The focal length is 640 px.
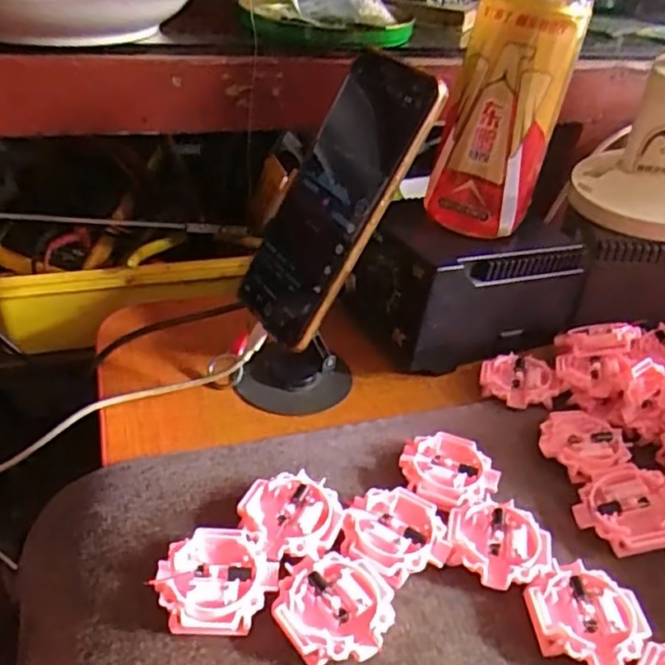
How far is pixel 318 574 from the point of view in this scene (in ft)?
0.95

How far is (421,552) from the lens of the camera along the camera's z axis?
0.31 meters

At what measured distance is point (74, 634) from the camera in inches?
10.95

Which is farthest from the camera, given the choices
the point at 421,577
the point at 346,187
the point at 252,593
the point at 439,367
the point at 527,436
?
the point at 439,367

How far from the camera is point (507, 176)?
0.44 metres

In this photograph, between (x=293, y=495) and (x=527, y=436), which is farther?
(x=527, y=436)

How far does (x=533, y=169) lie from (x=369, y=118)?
150mm

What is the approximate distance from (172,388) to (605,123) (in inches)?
17.51

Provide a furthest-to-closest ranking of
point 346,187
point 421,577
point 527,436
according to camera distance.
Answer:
point 527,436
point 346,187
point 421,577

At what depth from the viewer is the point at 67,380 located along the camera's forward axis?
54.9 centimetres

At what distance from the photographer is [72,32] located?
0.39 m

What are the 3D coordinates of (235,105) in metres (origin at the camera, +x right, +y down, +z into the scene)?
(-0.068, -0.156, 0.460)

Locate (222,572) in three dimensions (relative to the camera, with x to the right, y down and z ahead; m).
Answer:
(-0.052, 0.113, 0.288)

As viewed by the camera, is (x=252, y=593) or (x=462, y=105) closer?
(x=252, y=593)

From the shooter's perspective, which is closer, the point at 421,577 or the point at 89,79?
the point at 421,577

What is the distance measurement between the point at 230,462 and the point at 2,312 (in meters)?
0.26

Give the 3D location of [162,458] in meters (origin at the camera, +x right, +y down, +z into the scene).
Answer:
(-0.099, 0.073, 0.364)

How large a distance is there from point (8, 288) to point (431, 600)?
390 millimetres

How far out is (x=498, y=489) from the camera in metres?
0.36

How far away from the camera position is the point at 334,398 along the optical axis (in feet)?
1.42

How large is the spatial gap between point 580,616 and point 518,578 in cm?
3.2

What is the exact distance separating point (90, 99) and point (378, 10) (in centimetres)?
23.3

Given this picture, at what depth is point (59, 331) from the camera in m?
0.53
